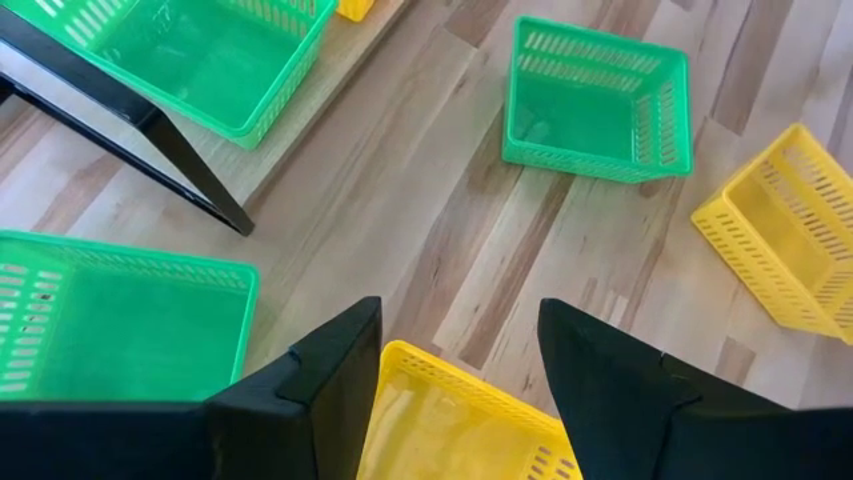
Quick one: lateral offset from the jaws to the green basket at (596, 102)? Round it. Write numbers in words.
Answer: six inches right
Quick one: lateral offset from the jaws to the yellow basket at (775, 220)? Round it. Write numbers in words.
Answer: twelve inches right
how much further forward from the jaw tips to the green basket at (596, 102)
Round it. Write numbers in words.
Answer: thirteen inches
